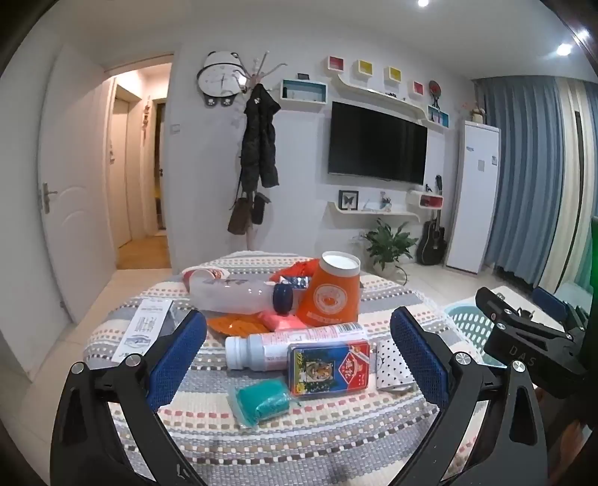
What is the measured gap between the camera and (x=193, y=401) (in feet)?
0.640

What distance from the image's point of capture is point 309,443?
0.166 metres

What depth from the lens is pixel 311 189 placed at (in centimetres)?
191.3

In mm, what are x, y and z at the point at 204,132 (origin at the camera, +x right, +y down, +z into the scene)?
(-738, -897, 1534)

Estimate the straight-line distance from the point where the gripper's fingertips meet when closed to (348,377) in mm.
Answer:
158

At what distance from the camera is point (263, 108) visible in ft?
4.034

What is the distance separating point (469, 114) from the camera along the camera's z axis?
73.41 inches

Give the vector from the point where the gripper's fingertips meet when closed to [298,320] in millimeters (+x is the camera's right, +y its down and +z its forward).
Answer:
(0, 68, 183)

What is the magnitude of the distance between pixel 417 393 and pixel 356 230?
199.8 cm

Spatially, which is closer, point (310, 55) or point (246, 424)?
point (246, 424)

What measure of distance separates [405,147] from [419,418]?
2282mm

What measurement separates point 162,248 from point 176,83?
191.3 cm

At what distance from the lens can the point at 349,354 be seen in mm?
232

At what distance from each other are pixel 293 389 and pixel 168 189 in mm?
1857

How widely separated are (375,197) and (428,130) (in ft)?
3.443

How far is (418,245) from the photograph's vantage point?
242.3 centimetres

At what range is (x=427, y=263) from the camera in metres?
2.400

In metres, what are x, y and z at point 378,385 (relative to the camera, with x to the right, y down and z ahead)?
(0.098, 0.170, 0.234)

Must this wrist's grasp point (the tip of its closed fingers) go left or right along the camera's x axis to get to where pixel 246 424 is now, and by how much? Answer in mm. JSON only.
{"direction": "left", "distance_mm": 51}

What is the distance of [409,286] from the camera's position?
1.953 m

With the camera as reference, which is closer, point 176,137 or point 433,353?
point 433,353

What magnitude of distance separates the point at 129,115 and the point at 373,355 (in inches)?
146.09

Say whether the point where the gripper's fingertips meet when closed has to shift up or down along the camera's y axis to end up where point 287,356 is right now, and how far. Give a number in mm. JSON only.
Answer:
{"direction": "down", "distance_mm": 89}

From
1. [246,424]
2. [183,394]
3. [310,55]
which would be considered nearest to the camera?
[246,424]

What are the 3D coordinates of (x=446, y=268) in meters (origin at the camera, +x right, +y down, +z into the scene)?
(1.743, 0.247, 2.317)

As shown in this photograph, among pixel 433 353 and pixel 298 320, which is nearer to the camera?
pixel 433 353

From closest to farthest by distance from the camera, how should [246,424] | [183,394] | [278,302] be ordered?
1. [246,424]
2. [183,394]
3. [278,302]
